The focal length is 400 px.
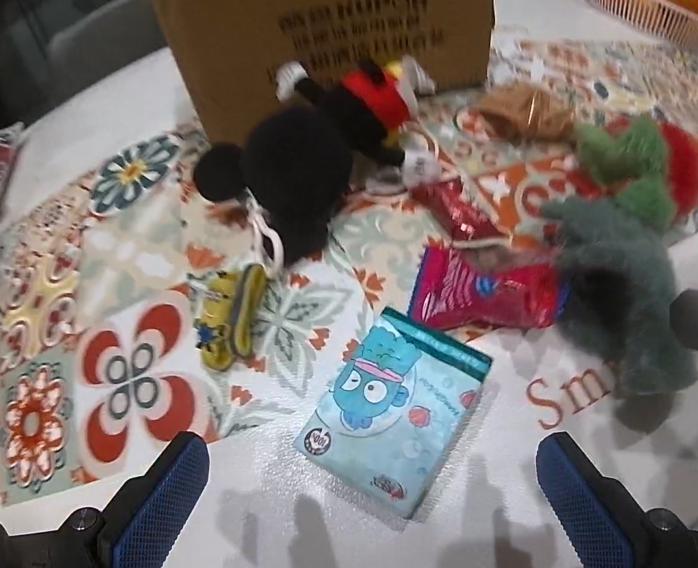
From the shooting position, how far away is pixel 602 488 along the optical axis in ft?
0.228

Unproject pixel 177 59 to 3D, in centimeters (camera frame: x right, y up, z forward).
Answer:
(-10.8, 14.2, 20.6)

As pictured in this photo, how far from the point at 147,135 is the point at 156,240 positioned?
158 millimetres

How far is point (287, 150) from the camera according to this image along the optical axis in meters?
0.201

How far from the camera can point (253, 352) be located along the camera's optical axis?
19.6cm

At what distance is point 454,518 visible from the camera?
0.141 m

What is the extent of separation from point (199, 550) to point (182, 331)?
0.382ft

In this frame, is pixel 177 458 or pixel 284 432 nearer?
pixel 177 458

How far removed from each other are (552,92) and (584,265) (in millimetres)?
247

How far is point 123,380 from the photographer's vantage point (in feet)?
0.644

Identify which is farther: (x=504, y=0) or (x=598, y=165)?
(x=504, y=0)

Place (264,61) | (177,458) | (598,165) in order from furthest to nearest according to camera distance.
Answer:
(264,61), (598,165), (177,458)

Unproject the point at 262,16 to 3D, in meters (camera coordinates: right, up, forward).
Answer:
(-0.055, 0.164, 0.201)

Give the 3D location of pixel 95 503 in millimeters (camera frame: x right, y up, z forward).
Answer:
(-139, -112, 159)

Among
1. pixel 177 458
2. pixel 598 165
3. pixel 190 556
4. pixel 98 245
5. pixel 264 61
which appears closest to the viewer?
pixel 177 458

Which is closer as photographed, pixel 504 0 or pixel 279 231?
pixel 279 231

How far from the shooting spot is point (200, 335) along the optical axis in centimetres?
18.0

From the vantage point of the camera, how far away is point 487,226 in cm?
20.0

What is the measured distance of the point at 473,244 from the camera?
19.6cm

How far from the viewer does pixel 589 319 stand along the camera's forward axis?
0.576 ft

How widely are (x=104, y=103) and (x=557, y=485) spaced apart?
1.950 feet

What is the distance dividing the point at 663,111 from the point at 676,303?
1.117ft

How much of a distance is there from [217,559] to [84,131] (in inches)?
18.86
